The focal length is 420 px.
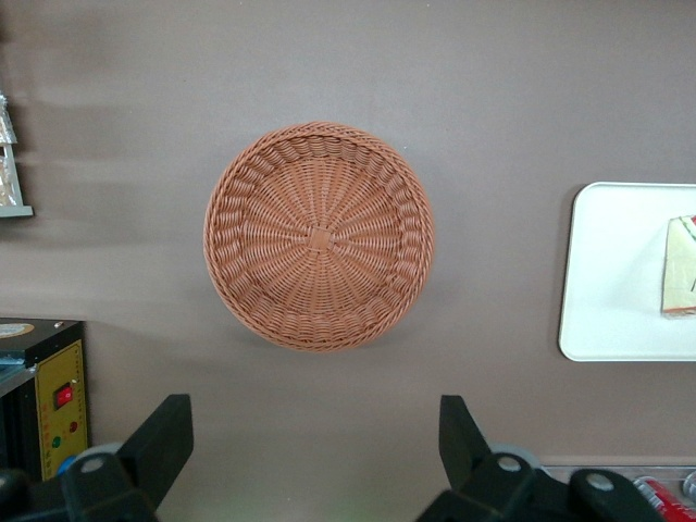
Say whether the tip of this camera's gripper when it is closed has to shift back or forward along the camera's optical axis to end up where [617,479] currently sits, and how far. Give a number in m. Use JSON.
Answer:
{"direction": "back", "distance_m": 0.069}

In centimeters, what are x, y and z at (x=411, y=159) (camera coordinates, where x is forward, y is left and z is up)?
(57.8, -8.3, 14.7)

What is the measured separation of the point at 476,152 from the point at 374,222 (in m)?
0.171

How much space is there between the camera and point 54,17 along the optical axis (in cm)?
53.0

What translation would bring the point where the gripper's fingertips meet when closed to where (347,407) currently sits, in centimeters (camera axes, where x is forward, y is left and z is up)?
(47.4, -0.7, -16.0)

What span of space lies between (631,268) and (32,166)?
2.791 ft

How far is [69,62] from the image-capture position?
1.770 ft

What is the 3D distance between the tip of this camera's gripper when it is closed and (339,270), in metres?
0.425

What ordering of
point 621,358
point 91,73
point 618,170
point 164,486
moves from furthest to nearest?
point 621,358
point 618,170
point 91,73
point 164,486

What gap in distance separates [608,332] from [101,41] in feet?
2.664

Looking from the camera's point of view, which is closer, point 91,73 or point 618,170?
point 91,73

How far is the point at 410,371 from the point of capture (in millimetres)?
632

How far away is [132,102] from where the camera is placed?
21.69 inches

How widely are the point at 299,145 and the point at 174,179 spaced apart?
0.182 metres

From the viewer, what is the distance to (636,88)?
1.886 feet

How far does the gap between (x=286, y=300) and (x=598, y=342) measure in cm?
47.1

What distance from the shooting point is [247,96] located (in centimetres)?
55.5

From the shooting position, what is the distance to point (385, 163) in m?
0.533

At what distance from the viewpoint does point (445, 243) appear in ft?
1.970

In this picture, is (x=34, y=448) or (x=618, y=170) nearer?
(x=34, y=448)

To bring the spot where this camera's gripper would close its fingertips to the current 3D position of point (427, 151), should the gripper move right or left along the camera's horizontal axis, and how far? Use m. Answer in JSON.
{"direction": "right", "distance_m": 0.118}

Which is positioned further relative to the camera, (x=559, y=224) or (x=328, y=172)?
(x=559, y=224)

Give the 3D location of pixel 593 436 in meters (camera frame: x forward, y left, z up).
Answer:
(0.663, -0.384, -0.269)

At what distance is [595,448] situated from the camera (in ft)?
2.188

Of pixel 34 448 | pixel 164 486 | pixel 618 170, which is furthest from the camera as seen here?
pixel 618 170

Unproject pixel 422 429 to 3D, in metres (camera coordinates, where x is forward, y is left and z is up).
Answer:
(0.649, -0.110, -0.250)

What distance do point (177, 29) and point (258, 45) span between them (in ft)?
0.340
